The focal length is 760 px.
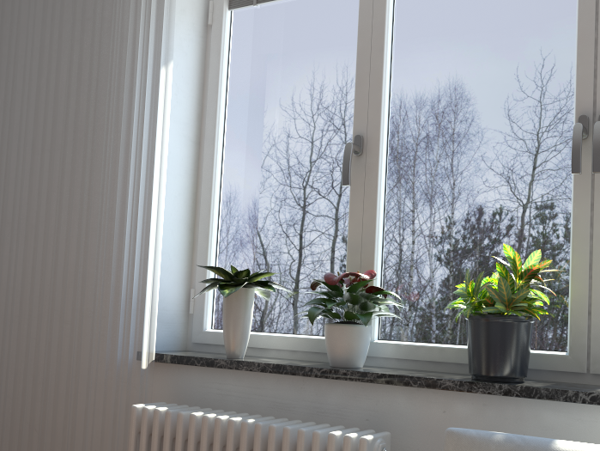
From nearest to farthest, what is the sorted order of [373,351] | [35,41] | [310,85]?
1. [373,351]
2. [310,85]
3. [35,41]

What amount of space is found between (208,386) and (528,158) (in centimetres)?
128

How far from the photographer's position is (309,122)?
2.79 meters

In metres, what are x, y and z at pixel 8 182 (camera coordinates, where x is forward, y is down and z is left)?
(3.16, -0.17, 1.17)

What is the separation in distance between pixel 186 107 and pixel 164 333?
86cm

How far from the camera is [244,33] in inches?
119

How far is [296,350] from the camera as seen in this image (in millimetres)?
2657

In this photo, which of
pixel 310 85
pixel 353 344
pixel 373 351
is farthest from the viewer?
pixel 310 85

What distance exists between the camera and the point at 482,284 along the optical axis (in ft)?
6.94

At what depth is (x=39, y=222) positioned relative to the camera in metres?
3.02

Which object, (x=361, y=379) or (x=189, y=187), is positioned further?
(x=189, y=187)

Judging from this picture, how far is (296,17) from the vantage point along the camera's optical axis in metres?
2.88

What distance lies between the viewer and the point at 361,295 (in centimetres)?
235

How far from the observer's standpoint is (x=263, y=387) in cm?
244

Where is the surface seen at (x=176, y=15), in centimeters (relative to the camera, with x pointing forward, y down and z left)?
(294, -79, 46)

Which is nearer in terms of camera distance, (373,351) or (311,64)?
(373,351)

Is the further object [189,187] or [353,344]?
[189,187]

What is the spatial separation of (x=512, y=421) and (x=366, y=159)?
3.36 feet

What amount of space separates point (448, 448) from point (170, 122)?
169 cm

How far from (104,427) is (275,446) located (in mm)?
840

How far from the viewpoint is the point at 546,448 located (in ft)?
5.29

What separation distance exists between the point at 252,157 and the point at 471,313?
46.1 inches

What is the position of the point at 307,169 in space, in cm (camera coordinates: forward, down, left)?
(276, -20, -3)
